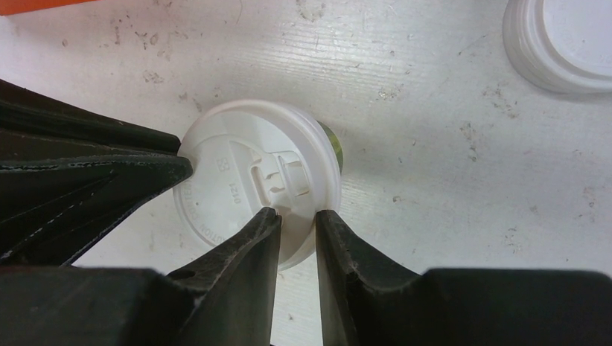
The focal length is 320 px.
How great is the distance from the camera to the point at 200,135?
6.16 inches

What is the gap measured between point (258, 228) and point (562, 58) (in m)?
0.181

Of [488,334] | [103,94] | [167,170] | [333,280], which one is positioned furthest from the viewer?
[103,94]

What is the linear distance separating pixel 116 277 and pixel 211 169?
0.130m

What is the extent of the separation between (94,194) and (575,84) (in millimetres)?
243

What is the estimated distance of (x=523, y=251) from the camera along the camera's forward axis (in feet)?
0.787

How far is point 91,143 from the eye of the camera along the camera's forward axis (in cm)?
12.5

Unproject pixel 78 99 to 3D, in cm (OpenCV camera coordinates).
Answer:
(-22.4, -7.3, 31.4)

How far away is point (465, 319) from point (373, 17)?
24.2cm

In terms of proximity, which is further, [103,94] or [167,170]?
[103,94]

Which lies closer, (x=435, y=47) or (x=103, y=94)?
(x=435, y=47)

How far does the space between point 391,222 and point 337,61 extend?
0.133 m

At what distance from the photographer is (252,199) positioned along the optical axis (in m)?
0.155

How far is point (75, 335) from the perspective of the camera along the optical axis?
29mm

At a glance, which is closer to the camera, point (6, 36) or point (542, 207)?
point (542, 207)

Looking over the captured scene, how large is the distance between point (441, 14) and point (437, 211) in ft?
0.468

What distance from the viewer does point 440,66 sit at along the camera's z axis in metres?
0.229

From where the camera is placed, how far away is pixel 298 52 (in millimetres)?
252

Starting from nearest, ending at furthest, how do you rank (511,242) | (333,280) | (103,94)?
(333,280), (511,242), (103,94)

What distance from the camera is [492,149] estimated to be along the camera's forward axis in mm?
232

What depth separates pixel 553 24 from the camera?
16.7 cm

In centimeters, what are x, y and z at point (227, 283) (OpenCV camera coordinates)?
(-1.5, 2.2, 6.2)

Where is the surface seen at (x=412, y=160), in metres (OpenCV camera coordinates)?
(0.081, -0.010, 0.247)
